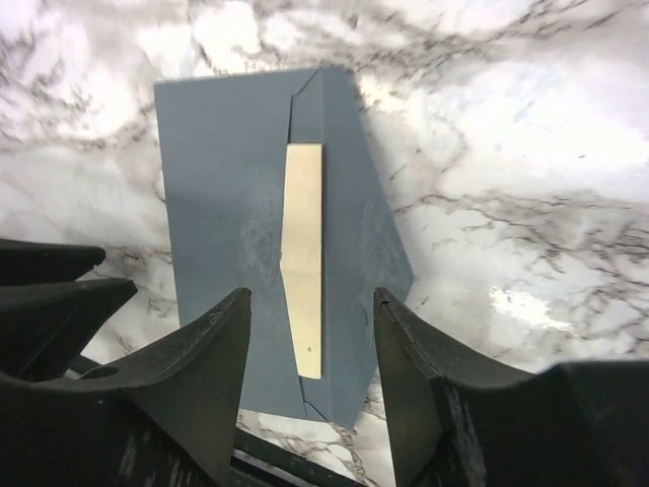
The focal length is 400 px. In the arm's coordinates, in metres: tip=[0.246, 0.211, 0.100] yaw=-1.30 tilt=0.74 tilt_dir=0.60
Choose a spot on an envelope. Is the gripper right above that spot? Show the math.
Envelope: at (224, 203)
Where the gripper would land: (359, 253)
Error right in the picture ≈ -0.087 m
Error up in the picture ≈ 0.028 m
Picture right, in the arm's axes = (cos(yaw), sin(yaw)) = (cos(-1.30), sin(-1.30)) = (0.267, -0.964)
Picture up, in the arm's axes = (-sin(yaw), cos(yaw)) = (0.964, 0.267)
Move = error right × picture right + error up × picture up = -0.087 × (0.267, -0.964) + 0.028 × (0.964, 0.267) = (0.004, 0.091) m
New position = tip + move = (0.246, 0.211) + (0.004, 0.091) = (0.250, 0.302) m
Distance to move = √(0.004² + 0.091²) = 0.091 m
Lined up (within 0.02 m)? 0.091 ≥ 0.02, so no
